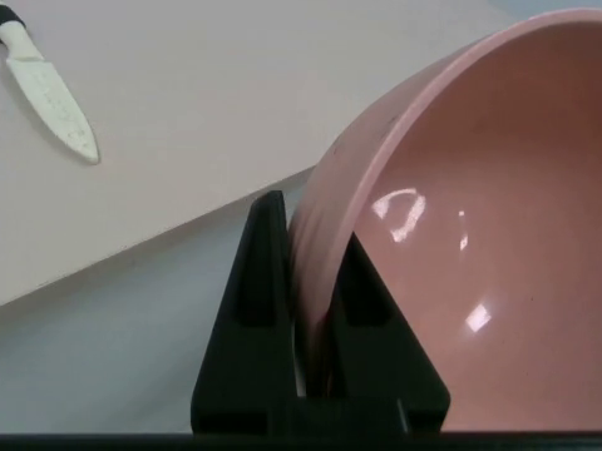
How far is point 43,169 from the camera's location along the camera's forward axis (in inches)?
9.30

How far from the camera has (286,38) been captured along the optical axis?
418 millimetres

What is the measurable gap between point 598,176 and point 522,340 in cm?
6.3

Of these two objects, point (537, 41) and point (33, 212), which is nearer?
point (537, 41)

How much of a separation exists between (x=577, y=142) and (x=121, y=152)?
240 millimetres

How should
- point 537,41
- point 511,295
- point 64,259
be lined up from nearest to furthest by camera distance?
point 537,41 < point 511,295 < point 64,259

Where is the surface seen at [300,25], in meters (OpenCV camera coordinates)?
(-0.002, -0.214, 0.445)

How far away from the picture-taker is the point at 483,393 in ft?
0.510

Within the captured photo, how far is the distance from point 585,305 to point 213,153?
218mm

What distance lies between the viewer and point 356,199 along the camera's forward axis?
7.8 cm

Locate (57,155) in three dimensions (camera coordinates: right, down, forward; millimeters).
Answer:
(-153, -44, 245)

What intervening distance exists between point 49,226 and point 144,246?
0.052 metres

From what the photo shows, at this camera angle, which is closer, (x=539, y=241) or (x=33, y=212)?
(x=539, y=241)

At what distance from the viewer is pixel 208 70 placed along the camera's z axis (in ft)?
1.141

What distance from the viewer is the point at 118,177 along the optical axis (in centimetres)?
24.6

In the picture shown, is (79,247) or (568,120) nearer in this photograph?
(568,120)

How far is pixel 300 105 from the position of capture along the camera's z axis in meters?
0.343

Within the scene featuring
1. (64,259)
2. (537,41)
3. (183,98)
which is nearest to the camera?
(537,41)

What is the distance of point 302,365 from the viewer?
81 mm

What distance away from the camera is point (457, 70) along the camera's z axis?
0.279 feet

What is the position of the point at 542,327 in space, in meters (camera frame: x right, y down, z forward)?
(0.089, 0.038, 0.160)

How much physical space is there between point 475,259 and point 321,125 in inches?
7.81

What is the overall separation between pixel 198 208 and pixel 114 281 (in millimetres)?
87
